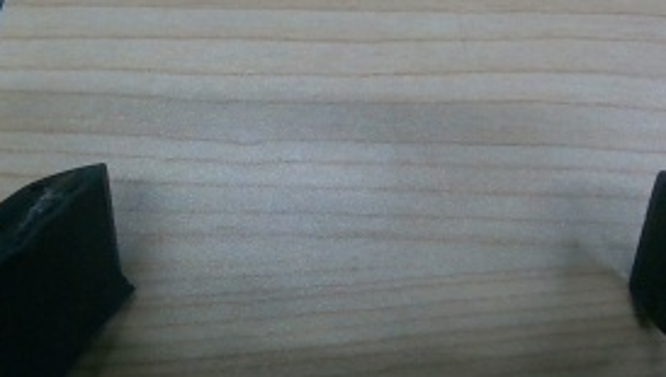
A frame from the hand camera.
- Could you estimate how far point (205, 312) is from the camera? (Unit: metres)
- Point (205, 312) sits about 0.096 metres away.
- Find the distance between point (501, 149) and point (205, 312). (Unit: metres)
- Roughly 0.067 metres in a straight line.
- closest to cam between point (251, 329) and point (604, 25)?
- It looks like point (251, 329) is nearer.
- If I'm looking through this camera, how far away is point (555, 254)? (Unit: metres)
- Somewhere near 0.101 metres.
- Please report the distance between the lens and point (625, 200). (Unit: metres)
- That's 0.105 metres.
